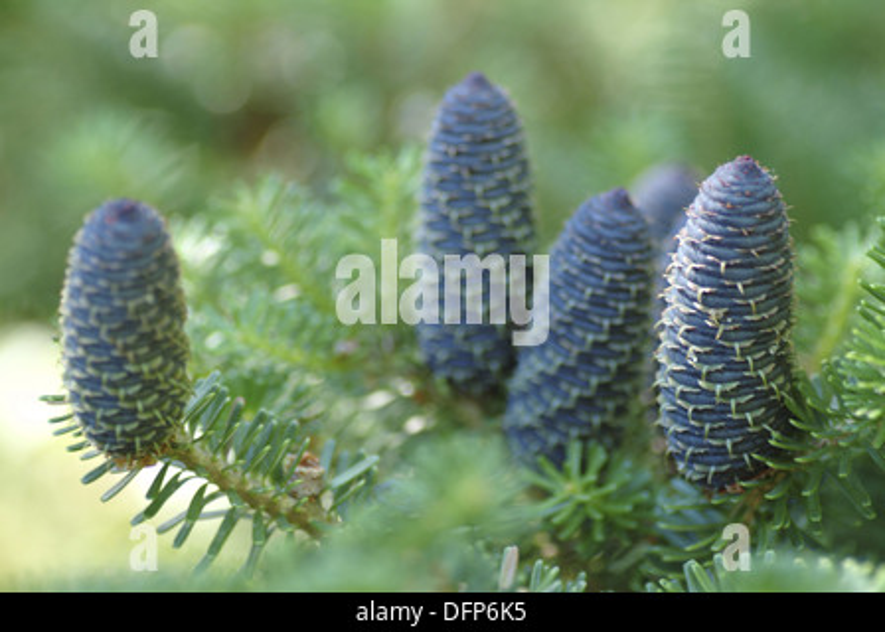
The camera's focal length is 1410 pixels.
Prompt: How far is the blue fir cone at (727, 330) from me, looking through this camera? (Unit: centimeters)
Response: 27.0 cm

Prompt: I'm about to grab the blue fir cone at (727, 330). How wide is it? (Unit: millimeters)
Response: 24 mm

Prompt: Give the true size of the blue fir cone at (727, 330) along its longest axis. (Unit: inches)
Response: 2.5 in

